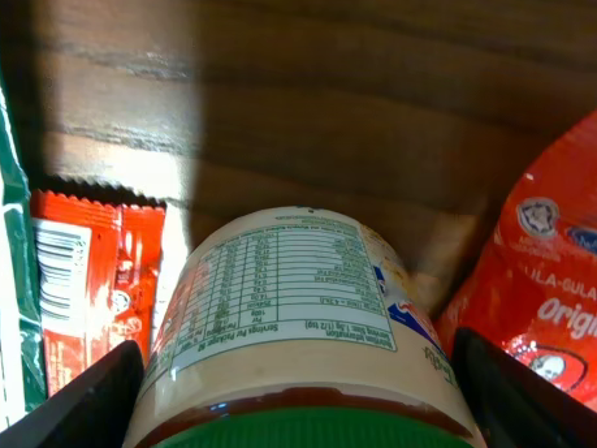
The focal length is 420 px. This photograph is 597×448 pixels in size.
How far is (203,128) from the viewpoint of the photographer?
0.102m

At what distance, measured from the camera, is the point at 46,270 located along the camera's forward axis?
4.33 inches

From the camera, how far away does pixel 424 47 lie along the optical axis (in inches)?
3.76

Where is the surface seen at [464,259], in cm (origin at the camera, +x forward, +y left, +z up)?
(12.4, -4.8, -1.0)

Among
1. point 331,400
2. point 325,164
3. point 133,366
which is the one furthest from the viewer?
point 325,164

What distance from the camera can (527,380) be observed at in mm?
70

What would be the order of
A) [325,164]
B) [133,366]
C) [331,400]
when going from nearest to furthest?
[331,400] → [133,366] → [325,164]

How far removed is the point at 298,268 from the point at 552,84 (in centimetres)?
7.6

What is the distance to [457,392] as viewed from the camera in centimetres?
7.8

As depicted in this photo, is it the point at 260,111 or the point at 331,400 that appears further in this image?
the point at 260,111

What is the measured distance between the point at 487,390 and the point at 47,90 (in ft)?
0.371

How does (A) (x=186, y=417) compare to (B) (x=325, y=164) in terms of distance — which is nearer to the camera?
(A) (x=186, y=417)

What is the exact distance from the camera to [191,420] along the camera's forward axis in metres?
0.062

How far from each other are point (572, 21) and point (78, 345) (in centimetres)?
15.1

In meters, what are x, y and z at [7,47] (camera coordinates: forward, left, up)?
(0.091, 0.065, 0.039)

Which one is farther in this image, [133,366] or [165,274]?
[165,274]

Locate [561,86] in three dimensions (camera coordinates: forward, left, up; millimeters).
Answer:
(101, -63, 33)

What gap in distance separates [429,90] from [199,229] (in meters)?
0.069

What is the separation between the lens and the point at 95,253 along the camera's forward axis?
110 millimetres

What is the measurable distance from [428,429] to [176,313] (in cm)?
5.3

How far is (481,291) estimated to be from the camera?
4.22 inches

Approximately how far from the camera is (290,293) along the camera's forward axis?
0.255ft

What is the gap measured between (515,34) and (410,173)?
3.9 cm
